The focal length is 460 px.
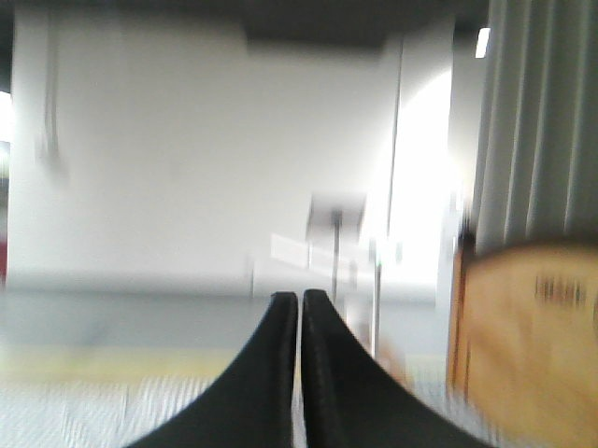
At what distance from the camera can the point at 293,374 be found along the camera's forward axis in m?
0.080

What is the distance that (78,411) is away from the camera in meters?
1.364

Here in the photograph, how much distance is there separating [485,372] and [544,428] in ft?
1.046

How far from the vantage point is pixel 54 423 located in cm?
128.8

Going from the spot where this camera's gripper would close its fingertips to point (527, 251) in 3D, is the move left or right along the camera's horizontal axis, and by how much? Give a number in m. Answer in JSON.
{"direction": "right", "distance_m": 0.554}

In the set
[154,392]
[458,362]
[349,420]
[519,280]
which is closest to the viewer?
[349,420]

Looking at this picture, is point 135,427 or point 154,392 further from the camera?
point 154,392

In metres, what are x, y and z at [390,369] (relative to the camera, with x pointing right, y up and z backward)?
(0.340, -0.605, -1.774)

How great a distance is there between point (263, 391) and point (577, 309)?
3.516 ft

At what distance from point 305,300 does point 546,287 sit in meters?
1.118

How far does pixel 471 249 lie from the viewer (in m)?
1.459

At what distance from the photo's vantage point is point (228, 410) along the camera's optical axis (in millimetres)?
67

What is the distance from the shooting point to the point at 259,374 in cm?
7.8

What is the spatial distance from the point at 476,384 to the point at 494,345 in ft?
0.708

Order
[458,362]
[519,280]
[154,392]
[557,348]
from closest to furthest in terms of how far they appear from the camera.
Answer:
[557,348] < [519,280] < [154,392] < [458,362]

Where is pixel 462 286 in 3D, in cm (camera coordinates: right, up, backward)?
(52.7, -24.7, -152.4)

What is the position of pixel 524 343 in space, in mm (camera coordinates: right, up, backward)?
(550, -329, -1152)

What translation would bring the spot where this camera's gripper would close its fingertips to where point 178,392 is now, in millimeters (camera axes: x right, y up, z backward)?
(-360, -508, -1256)

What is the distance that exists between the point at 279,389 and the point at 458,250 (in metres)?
1.548

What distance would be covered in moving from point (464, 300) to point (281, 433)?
5.134ft

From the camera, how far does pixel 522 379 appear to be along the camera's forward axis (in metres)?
1.166

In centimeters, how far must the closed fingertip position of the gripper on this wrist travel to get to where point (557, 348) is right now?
109.5

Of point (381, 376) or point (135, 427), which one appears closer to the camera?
point (381, 376)

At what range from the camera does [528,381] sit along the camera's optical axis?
114.0 cm

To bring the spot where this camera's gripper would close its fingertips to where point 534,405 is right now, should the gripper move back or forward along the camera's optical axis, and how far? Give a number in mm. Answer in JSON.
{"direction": "forward", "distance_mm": 991}

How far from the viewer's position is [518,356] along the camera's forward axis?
1.184 metres

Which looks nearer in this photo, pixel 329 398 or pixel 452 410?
pixel 329 398
